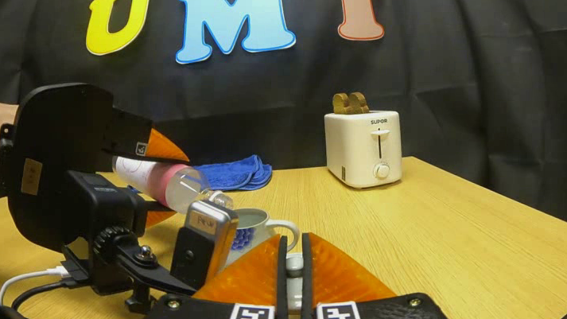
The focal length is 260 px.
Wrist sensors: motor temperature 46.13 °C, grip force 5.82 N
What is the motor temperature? The motor temperature is 46.13 °C.
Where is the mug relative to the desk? The mug is on the desk.
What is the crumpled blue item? A blue cloth.
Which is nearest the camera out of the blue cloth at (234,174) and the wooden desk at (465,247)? the wooden desk
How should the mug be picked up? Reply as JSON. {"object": "mug", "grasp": "handle", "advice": "grip gently and keep it upright"}
